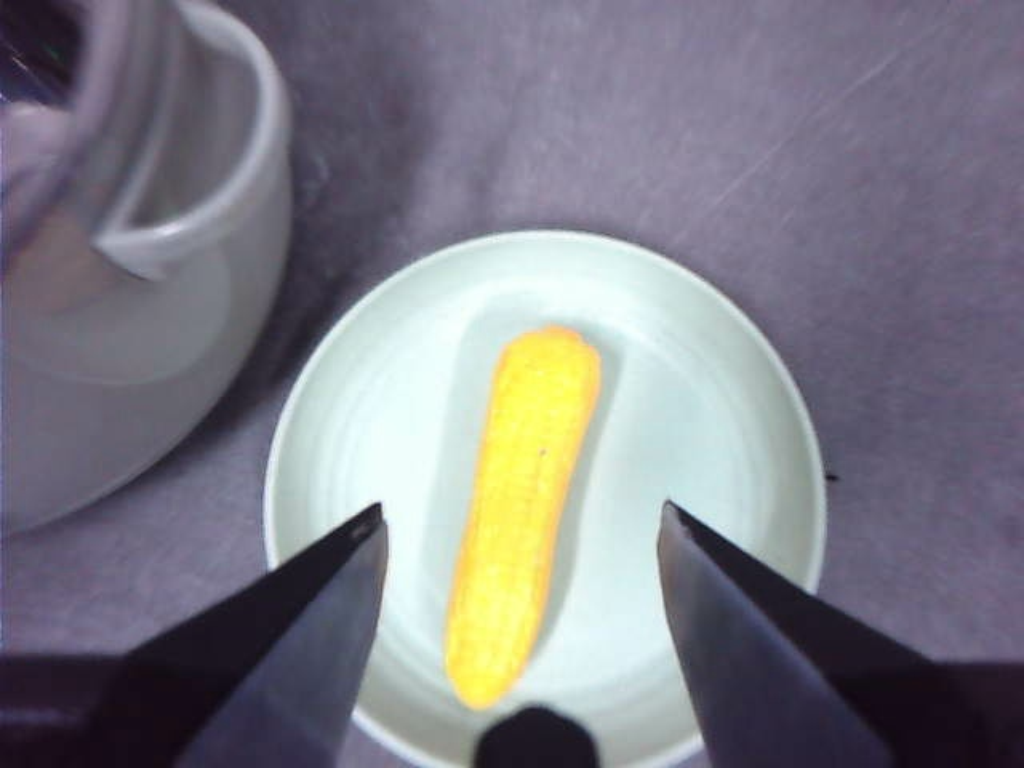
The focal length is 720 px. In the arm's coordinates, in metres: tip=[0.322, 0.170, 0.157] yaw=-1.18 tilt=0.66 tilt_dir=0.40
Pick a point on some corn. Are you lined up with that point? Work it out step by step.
Corn: pixel (522, 504)
Going straight down, the gripper lands at: (523, 555)
Gap right in the image ≈ -0.001 m
Gap up in the image ≈ 0.017 m
Image right, in the arm's axes = (cos(yaw), sin(yaw)) = (cos(-1.18), sin(-1.18)) = (0.381, -0.925)
Image up, in the arm's axes = (-sin(yaw), cos(yaw)) = (0.925, 0.381)
Move = gap right × image right + gap up × image up = -0.001 × (0.381, -0.925) + 0.017 × (0.925, 0.381) = (0.015, 0.007) m
Target = tip + move = (0.322, 0.170) + (0.015, 0.007) = (0.337, 0.177) m
Distance to move = √(0.015² + 0.007²) = 0.017 m
Lined up (within 0.02 m)? 0.017 < 0.02, so yes
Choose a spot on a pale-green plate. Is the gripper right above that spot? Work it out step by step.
Pale-green plate: pixel (722, 402)
Going straight down, the gripper lands at: (523, 555)
Gap right in the image ≈ 0.075 m
Gap up in the image ≈ 0.060 m
Image right, in the arm's axes = (cos(yaw), sin(yaw)) = (cos(-1.18), sin(-1.18)) = (0.381, -0.925)
Image up, in the arm's axes = (-sin(yaw), cos(yaw)) = (0.925, 0.381)
Move = gap right × image right + gap up × image up = 0.075 × (0.381, -0.925) + 0.060 × (0.925, 0.381) = (0.084, -0.047) m
Target = tip + move = (0.322, 0.170) + (0.084, -0.047) = (0.406, 0.123) m
Distance to move = √(0.084² + (-0.047)²) = 0.096 m
Lined up (within 0.02 m)? 0.096 ≥ 0.02, so no
